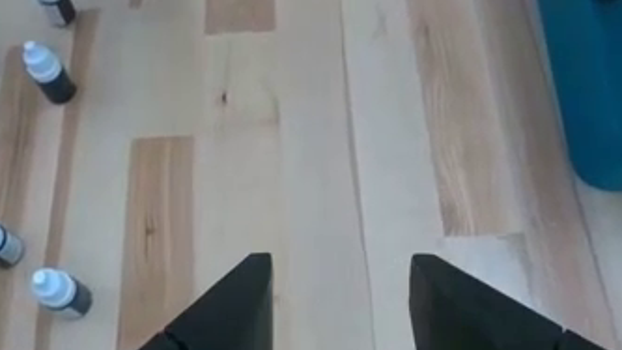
1. Determine the axial distance between the fingertips and the white bottle cap at pixel (55,289). Report lengths in cm.
16
2. How far laterally do the gripper fingers have to travel to be aligned with the white bottle cap at pixel (55,289) in cm? Use signs: + is right.
-12
